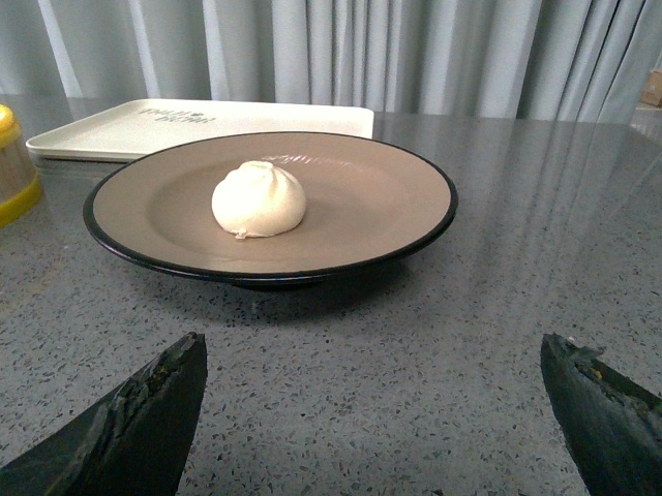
<question>How far is the plate at <383, 202> displaced sideways from the gripper fingers?</question>
<answer>Right 2.6 cm</answer>
<question>How far in front of the tool tip does the plate at <383, 202> sit along the gripper's axis, ignoring sideways offset?</question>
<answer>About 18.4 cm</answer>
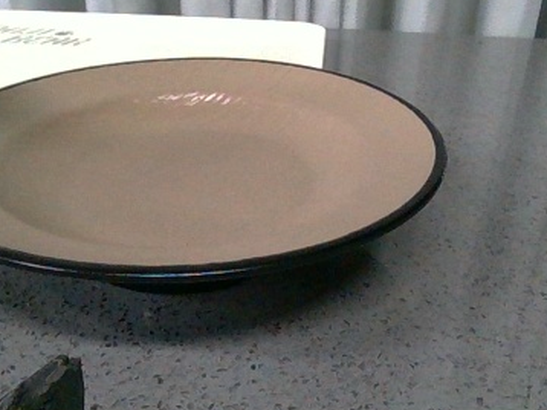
<question>How far is the plate at <187, 170> displaced sideways from the gripper fingers?</question>
<answer>Left 4.8 cm</answer>
<question>How far in front of the tool tip does the plate at <187, 170> sit along the gripper's axis, ignoring sideways offset?</question>
<answer>About 19.7 cm</answer>
